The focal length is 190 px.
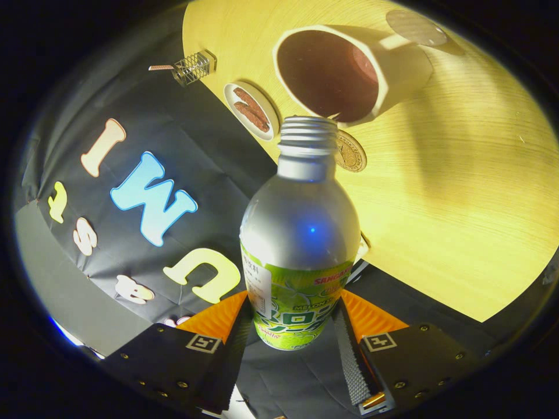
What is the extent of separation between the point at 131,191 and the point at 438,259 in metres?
1.05

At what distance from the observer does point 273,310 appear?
9.7cm

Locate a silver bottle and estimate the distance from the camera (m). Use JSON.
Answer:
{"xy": [299, 232], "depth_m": 0.075}

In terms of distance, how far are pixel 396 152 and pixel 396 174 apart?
4.4 cm

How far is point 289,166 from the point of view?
8.2 cm

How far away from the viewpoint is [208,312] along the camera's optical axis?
0.10 m

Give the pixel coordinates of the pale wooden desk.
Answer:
(468, 220)

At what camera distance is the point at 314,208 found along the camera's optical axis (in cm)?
7.7

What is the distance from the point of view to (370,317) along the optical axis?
3.49 inches

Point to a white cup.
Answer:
[381,76]

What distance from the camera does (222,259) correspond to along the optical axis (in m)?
0.77

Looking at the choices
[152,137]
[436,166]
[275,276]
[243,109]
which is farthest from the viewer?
[152,137]

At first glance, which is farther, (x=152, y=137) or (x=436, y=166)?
(x=152, y=137)

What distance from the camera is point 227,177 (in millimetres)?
714

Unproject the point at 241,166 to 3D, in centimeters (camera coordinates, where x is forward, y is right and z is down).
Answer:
(71.2, -14.9, -19.2)

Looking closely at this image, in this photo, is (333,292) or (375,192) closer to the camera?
(333,292)

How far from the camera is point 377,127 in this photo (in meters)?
0.21

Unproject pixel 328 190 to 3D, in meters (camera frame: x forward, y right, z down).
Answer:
(0.082, 0.021, -0.010)

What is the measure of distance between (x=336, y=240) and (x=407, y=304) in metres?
0.93

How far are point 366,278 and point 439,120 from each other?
0.98 metres
